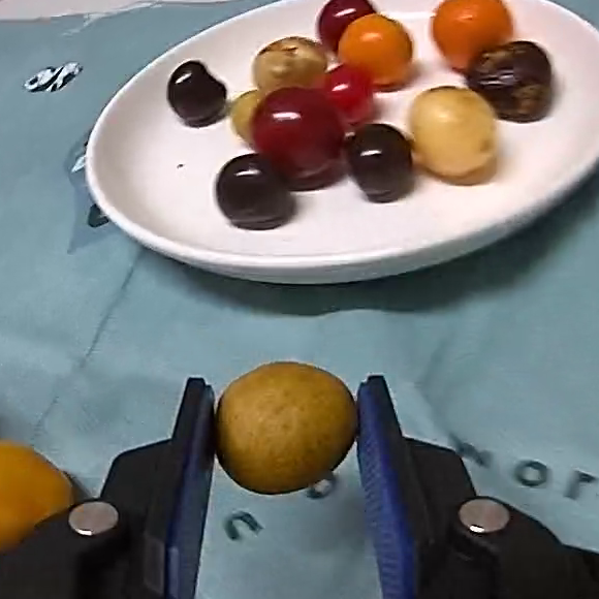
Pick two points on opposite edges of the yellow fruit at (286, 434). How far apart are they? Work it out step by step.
True size: about 2.5 cm
Endpoints: (286, 363), (286, 492)
Apparent size = 492 - 363 = 129 px
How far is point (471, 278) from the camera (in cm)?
22.2
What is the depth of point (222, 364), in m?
0.221
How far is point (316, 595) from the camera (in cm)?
14.8
